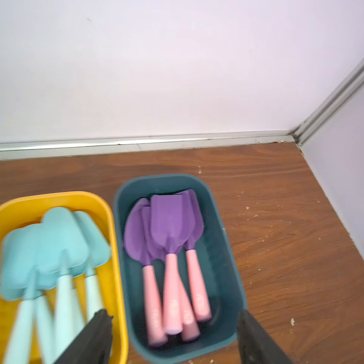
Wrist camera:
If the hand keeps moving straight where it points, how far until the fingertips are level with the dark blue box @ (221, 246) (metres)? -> 0.206 metres
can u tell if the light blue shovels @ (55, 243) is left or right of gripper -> left
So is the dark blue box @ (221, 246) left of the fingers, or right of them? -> right
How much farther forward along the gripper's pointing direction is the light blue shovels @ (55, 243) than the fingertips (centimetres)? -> 16.3 centimetres
